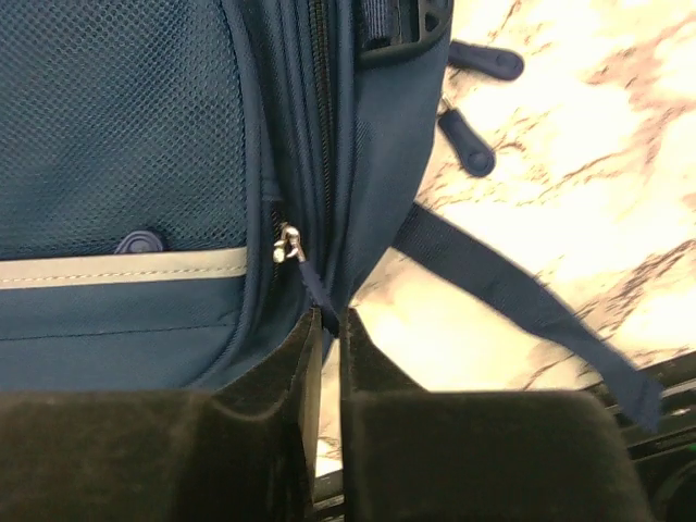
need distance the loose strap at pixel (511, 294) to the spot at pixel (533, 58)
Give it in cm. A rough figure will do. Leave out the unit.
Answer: 10
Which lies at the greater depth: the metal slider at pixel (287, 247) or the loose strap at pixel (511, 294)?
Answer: loose strap
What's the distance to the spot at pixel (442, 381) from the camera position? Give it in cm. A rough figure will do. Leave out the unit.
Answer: 21
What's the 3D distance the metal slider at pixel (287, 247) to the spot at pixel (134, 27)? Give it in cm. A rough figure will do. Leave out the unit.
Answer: 8
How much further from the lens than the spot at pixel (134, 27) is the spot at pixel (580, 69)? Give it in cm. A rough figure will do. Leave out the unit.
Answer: 5
